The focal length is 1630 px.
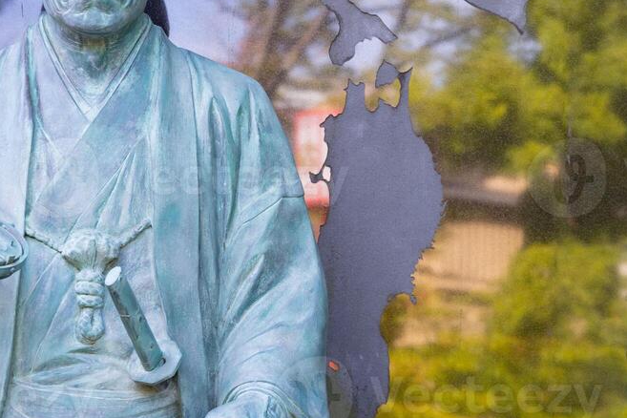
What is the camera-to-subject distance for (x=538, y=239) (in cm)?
505

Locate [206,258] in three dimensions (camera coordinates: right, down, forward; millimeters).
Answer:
(-271, 125, 4139)

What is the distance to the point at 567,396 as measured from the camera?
500 centimetres

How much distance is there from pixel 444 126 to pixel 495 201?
0.29 metres

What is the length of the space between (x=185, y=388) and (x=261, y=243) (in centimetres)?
43

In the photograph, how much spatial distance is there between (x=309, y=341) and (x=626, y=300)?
4.35 feet

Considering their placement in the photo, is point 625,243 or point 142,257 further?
point 625,243

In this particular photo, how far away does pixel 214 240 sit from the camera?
418 cm

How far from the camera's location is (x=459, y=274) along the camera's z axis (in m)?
5.06

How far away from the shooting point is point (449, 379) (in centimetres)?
503

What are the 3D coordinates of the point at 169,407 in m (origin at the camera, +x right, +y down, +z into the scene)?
(-0.35, 0.49, 4.01)

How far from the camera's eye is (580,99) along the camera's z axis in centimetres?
506

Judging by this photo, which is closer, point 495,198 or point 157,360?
point 157,360

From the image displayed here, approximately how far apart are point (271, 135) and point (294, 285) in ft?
1.37

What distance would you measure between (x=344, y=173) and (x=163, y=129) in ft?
3.41

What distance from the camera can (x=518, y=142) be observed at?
5.08 m

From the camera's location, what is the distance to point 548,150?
5064 mm

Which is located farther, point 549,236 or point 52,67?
point 549,236

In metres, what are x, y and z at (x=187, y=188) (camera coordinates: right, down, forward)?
(-0.32, -0.05, 4.13)

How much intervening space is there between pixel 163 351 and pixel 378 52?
155 cm

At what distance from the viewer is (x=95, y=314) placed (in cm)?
391
